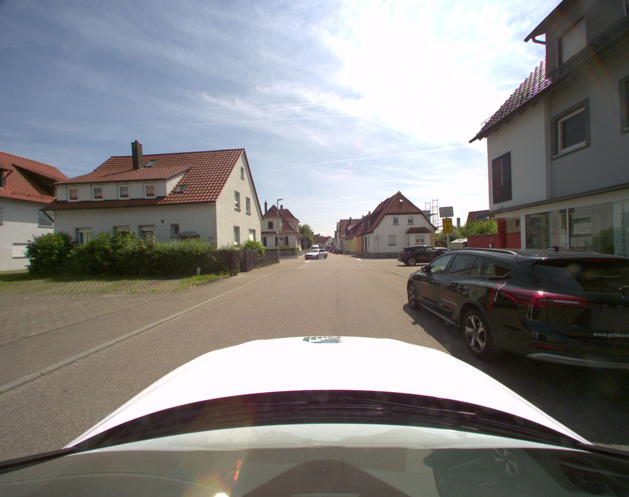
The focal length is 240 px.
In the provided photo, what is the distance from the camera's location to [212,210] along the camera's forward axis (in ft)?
48.8

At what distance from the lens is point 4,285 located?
423 inches

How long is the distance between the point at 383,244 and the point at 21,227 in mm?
37314

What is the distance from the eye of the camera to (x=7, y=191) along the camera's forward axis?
1981 centimetres

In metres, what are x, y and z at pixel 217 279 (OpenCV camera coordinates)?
(-4.73, 1.48, 10.92)

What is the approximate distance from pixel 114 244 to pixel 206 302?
9783 mm

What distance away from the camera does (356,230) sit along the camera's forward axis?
188 feet

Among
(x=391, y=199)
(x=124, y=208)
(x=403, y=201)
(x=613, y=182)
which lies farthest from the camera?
(x=391, y=199)

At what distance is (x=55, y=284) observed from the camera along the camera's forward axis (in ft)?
34.9

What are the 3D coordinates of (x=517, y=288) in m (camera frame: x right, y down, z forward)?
(2.31, 0.48, 2.74)

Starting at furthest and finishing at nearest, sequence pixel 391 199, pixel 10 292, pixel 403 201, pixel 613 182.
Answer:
1. pixel 391 199
2. pixel 403 201
3. pixel 10 292
4. pixel 613 182

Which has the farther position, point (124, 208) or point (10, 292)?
point (124, 208)

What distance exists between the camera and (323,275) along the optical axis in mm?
13339

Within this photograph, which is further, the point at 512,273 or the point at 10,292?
the point at 10,292

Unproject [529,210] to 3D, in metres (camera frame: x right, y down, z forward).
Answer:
(8.21, -1.42, 9.19)

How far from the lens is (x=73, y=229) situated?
50.9 feet

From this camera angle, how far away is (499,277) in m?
3.04

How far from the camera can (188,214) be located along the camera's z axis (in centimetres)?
1497

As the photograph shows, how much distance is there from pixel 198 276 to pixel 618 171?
1525 cm

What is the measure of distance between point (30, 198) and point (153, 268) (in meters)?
19.9

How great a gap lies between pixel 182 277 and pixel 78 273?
21.1 feet

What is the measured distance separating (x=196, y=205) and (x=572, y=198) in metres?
17.6

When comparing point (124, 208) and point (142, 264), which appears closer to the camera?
point (142, 264)
